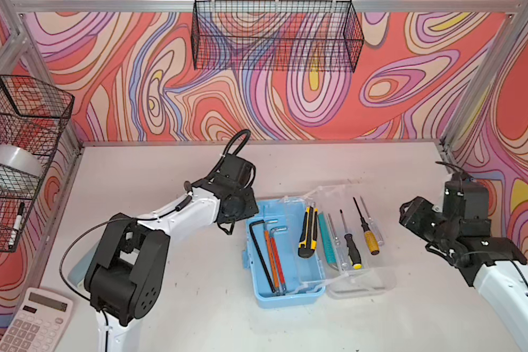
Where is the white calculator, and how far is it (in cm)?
(36, 319), 85.8 cm
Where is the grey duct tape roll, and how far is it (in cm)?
(15, 156), 75.5 cm
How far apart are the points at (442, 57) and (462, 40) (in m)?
0.061
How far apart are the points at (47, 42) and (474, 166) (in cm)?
124.3
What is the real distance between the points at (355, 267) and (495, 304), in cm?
31.6
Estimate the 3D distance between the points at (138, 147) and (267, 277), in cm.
61.6
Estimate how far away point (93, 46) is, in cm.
102.4
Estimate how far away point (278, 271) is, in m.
0.954
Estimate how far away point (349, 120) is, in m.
1.227
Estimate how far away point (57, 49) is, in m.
1.017
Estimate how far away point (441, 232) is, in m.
0.677
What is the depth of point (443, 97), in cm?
116.2
